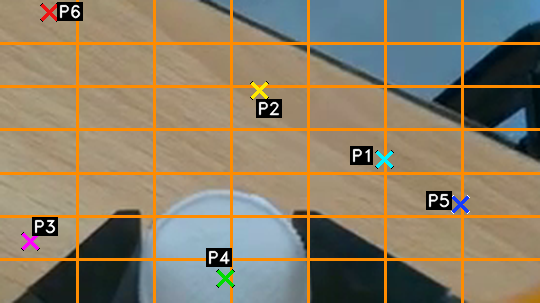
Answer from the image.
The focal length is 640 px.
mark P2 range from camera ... 18.9 cm
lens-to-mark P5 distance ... 19.5 cm
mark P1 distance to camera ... 19.3 cm
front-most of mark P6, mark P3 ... mark P3
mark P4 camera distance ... 9.3 cm
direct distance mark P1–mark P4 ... 10.8 cm
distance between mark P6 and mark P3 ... 6.9 cm
